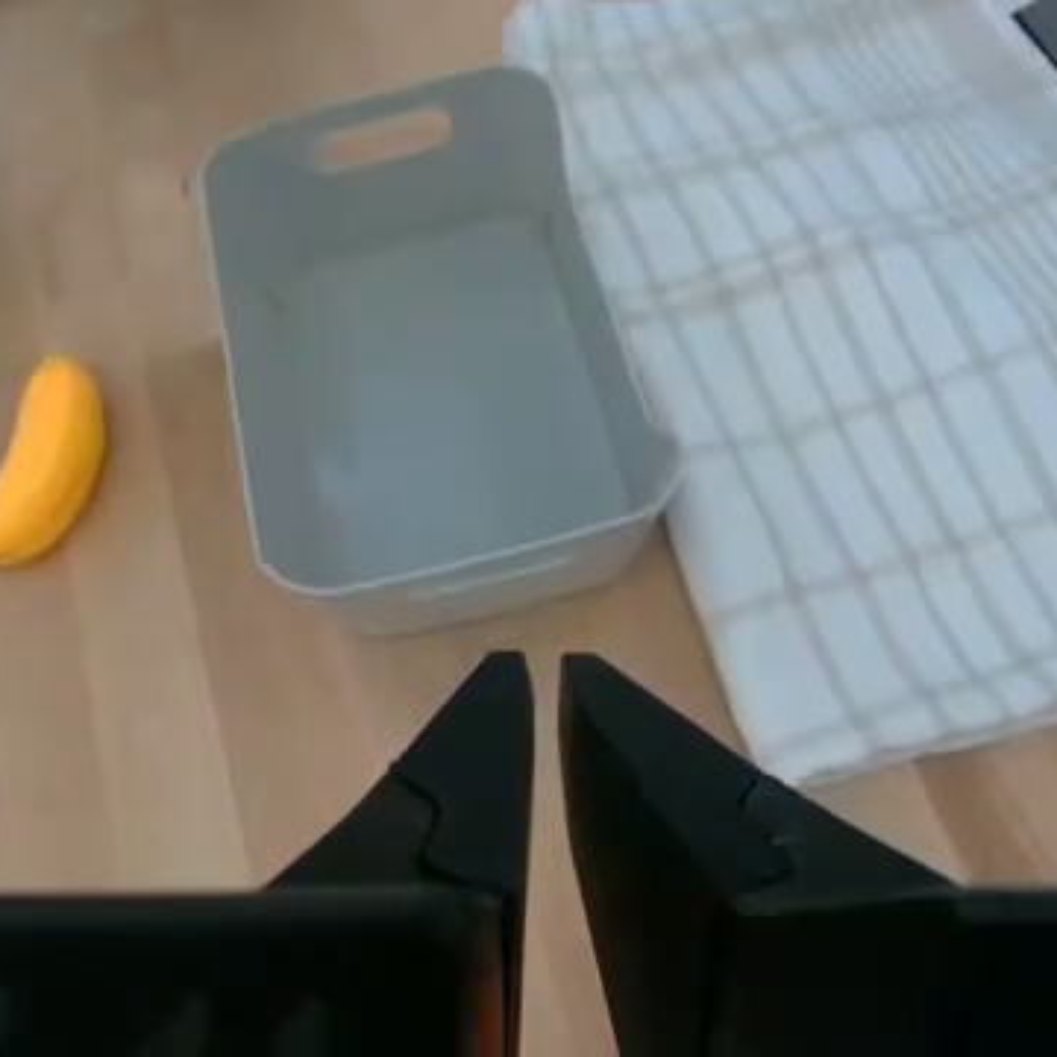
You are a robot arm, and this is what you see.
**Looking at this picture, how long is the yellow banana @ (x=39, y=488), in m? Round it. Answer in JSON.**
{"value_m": 0.09}

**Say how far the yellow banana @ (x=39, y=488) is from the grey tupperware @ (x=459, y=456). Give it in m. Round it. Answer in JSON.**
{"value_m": 0.17}

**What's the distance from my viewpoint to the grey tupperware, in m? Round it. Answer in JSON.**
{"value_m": 0.39}

